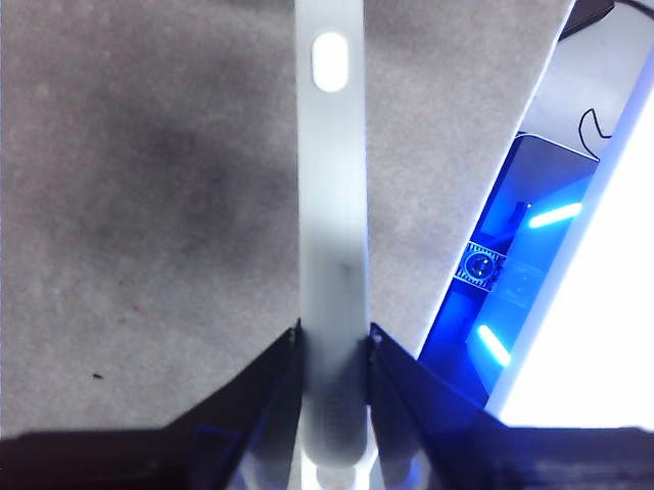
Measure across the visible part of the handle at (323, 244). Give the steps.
Real span ≈ 1.7 cm
Edges: (299, 245), (367, 243)
Span in the image = √((367 - 299)² + (245 - 243)²) = 68 px
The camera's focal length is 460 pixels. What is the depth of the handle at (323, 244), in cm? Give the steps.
Distance from the camera = focal length · real span / span in the image = 460 · 1.7 / 68 = 11.5 cm
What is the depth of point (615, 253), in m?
0.235
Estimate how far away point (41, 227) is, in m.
0.253
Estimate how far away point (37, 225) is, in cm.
25.3
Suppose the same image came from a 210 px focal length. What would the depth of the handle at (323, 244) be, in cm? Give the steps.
Distance from the camera = focal length · real span / span in the image = 210 · 1.7 / 68 = 5.2 cm
